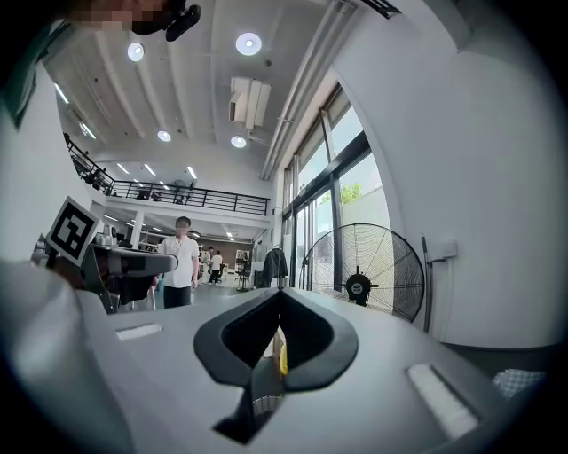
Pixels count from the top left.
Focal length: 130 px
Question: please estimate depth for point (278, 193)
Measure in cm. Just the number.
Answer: 450.0

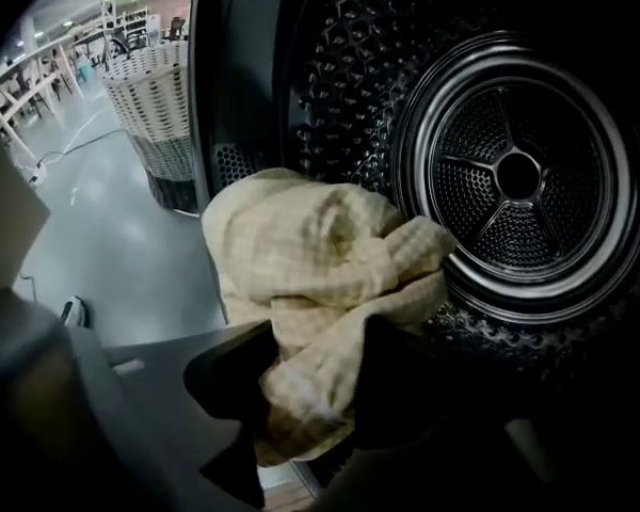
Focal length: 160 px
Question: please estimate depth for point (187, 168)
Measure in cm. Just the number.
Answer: 25.9

